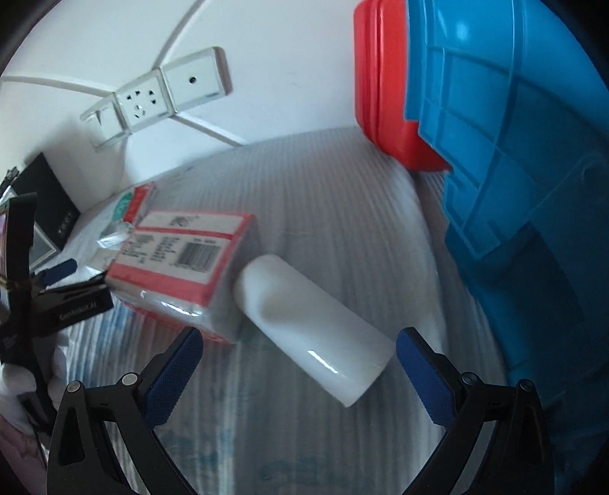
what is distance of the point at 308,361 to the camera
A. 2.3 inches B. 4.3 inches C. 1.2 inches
B
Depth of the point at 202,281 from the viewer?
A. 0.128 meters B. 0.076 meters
A
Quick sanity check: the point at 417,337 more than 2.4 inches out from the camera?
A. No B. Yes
B
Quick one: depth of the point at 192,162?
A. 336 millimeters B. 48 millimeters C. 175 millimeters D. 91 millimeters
A
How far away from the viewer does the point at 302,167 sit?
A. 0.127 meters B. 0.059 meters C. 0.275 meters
C
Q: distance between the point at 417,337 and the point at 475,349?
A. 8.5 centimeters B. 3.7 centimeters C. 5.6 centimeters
A
